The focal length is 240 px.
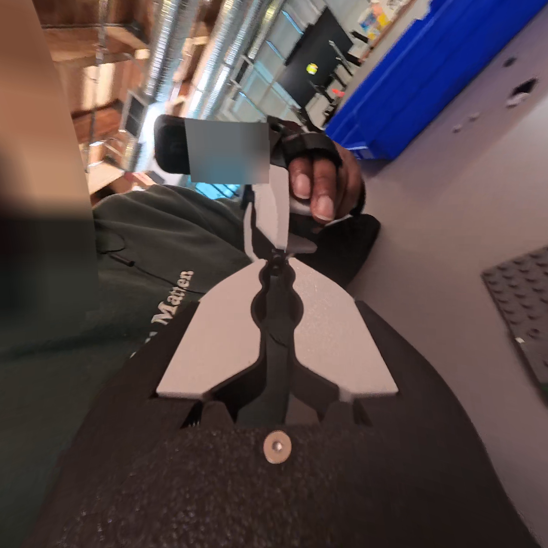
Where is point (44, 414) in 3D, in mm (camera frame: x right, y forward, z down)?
(-162, 173, 99)

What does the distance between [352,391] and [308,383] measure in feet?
0.041

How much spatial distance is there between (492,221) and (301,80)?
5.783m

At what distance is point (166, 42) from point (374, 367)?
14.350 ft

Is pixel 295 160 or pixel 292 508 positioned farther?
pixel 295 160

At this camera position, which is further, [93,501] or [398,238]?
[398,238]

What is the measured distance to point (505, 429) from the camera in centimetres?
11.2

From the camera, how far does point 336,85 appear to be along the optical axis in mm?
5027

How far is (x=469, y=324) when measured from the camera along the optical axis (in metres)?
0.153

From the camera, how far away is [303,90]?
186.54 inches

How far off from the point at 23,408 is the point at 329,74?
5.896m

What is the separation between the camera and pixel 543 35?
11.22 inches

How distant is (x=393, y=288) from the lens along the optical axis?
0.223m

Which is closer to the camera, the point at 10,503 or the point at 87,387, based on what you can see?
the point at 10,503

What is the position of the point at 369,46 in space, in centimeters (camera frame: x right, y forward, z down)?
(87.7, 222.6, -207.6)

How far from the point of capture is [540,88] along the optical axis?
23.2 cm

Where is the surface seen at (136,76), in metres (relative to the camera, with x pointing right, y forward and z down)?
(-2.100, 3.814, -3.041)

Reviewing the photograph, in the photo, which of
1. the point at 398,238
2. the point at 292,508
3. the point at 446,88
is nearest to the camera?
the point at 292,508

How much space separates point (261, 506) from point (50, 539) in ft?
0.119

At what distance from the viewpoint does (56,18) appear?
2649 millimetres

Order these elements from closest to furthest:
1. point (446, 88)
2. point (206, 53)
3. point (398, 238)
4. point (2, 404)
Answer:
point (2, 404) → point (398, 238) → point (446, 88) → point (206, 53)

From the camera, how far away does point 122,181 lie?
14.593ft

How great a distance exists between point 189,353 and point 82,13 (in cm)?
457.8
